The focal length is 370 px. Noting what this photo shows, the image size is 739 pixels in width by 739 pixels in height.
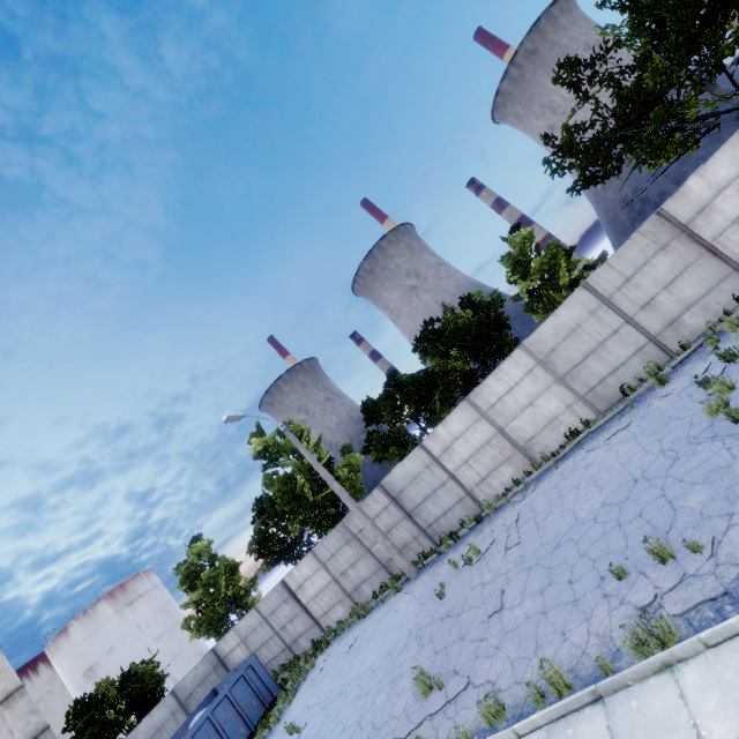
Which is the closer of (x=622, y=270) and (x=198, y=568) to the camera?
(x=622, y=270)

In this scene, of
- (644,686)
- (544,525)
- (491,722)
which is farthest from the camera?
(544,525)

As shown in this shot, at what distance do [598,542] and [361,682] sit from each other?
8772mm

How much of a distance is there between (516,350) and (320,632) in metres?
17.7

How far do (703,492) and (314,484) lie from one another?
1670 cm

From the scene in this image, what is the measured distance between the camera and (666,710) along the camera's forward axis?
4238 mm

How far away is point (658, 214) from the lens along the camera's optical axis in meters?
11.6

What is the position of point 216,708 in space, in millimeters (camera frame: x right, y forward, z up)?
(-6479, 15648, -14353)

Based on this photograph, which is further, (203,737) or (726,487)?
(203,737)

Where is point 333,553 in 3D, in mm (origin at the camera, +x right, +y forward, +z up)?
(-1836, 18656, -9299)

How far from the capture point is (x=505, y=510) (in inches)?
525

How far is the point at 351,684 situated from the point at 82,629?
1999 inches

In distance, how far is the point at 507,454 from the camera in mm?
14617

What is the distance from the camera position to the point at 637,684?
473 centimetres

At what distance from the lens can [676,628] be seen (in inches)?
189

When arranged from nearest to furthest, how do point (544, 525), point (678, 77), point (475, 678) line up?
point (475, 678)
point (544, 525)
point (678, 77)

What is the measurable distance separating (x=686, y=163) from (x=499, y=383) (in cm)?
7908

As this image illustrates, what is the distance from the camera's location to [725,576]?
4930 mm

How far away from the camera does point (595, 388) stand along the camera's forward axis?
13.1 metres

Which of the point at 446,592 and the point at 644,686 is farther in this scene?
the point at 446,592

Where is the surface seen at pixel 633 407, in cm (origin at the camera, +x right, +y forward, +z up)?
(824, 1154, -117)

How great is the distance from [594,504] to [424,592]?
7327mm

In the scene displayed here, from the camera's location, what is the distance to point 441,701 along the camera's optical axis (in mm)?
7535
